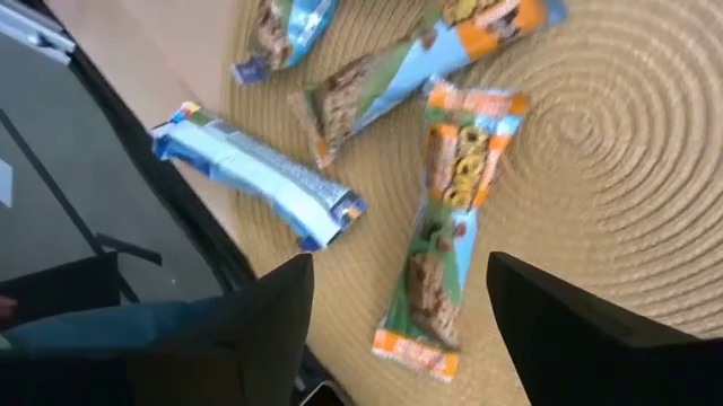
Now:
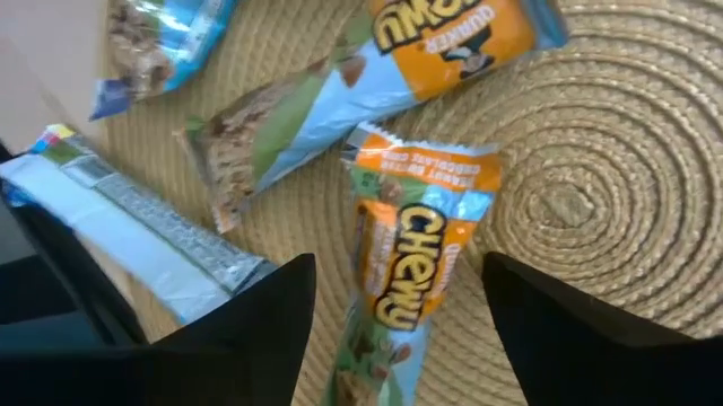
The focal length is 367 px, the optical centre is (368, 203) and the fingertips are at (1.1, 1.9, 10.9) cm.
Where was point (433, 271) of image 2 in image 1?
[482, 167]
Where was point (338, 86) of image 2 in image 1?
[419, 50]
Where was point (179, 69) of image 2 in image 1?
[297, 51]
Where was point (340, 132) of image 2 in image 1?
[417, 84]
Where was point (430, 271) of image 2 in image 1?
[481, 167]
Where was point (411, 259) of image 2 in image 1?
[467, 160]
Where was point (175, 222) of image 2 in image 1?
[286, 161]
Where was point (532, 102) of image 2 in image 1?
[546, 60]
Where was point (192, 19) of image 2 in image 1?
[309, 16]
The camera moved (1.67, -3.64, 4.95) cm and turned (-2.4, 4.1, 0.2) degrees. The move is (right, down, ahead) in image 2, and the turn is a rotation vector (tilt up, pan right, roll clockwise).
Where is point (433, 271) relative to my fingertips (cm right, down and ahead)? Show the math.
In image 1: (482, 167)
Lens distortion: small
With the camera's turn undone = (482, 167) rotated by (2.4, -4.1, -0.2) degrees = (454, 152)
Disparity in y = 152 - 271 = -119 px
Pixels from centre = 152 - 203 = -51 px
Depth = (focal length * move down - pixels from centre * move ahead) / disparity = (367 * (-3.64) - (-51) * 4.95) / (-119) = (-1335.88 - (-252.45)) / (-119) = -1083.43 / (-119) = 9.1 cm
Right of the camera = (x - centre x) * depth / focal length = (433 - 368) * 9.1 / 367 = 1.6 cm
Down from the camera = (y - centre y) * depth / focal length = (271 - 203) * 9.1 / 367 = 1.7 cm
Offset = (right, down, depth) - fingertips = (1.6, 1.7, 9.1) - (1.1, 1.9, 10.9) = (0.5, -0.2, -1.8) cm
Is that point where the fingertips would close? yes
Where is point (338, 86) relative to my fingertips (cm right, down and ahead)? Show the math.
In image 1: (419, 50)
Lens distortion: small
With the camera's turn undone = (419, 50) rotated by (2.4, -4.1, -0.2) degrees = (393, 33)
Disparity in x = 393 - 338 = 55 px
Pixels from centre = 393 - 368 = 25 px
Depth = (focal length * move right - pixels from centre * move ahead) / disparity = (367 * 1.67 - 25 * 4.95) / 55 = (612.89 - 123.75) / 55 = 489.14 / 55 = 8.9 cm
Right of the camera = (x - centre x) * depth / focal length = (338 - 368) * 8.9 / 367 = -0.7 cm
Down from the camera = (y - centre y) * depth / focal length = (86 - 203) * 8.9 / 367 = -2.8 cm
Offset = (right, down, depth) - fingertips = (-0.7, -2.8, 8.9) - (1.1, 1.9, 10.9) = (-1.8, -4.7, -2.0) cm
Is that point where the fingertips would close? no
